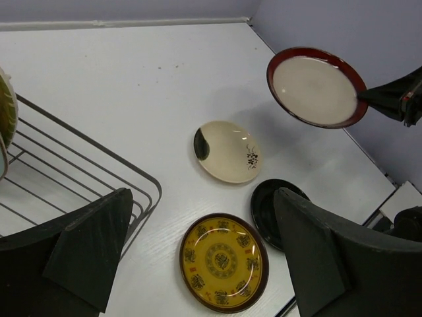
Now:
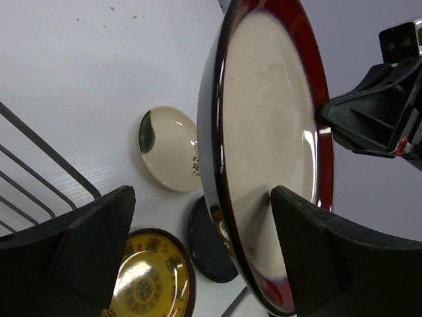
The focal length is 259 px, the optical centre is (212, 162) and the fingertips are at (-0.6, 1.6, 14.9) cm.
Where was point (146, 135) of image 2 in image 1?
[200, 147]
